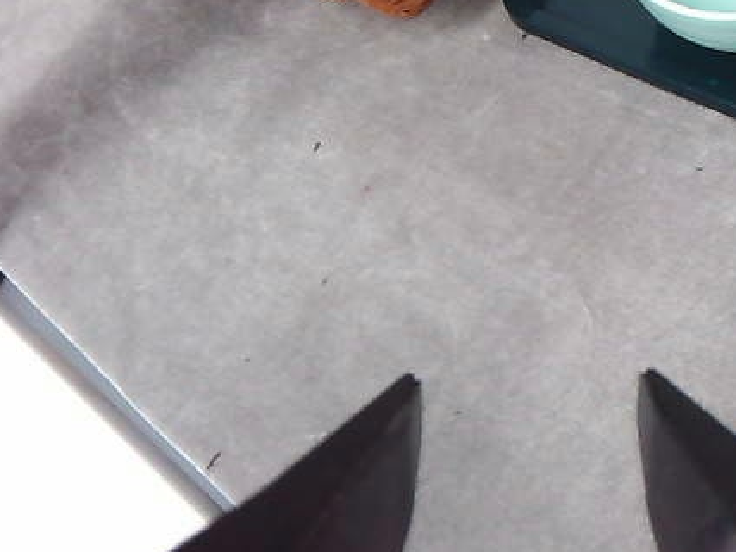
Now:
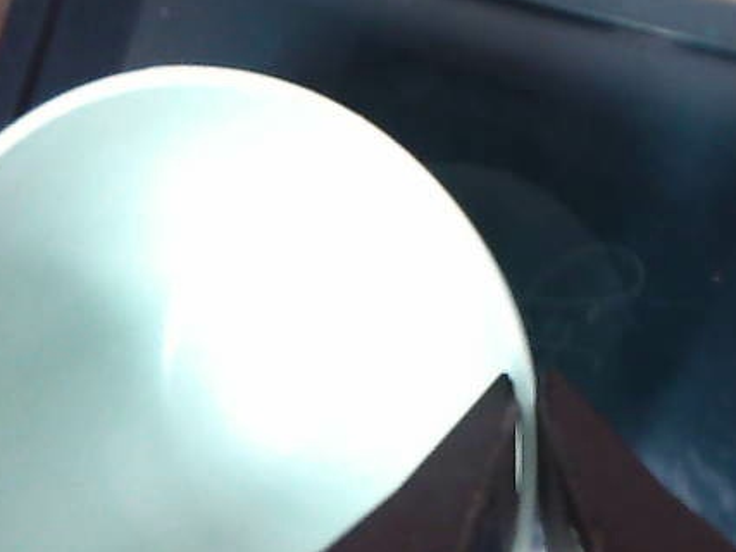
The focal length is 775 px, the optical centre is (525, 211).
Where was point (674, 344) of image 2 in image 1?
out of view
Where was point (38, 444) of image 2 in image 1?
out of view
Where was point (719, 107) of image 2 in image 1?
out of view
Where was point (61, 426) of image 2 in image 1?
out of view
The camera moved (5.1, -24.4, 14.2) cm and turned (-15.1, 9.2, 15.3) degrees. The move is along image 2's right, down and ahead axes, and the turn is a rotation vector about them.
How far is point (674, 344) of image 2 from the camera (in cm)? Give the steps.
In image 1: out of view, so can't triangulate
Depth by eye ≈ 16.3 cm
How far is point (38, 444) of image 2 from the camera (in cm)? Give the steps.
In image 1: out of view, so can't triangulate
Depth by eye ≈ 15.0 cm
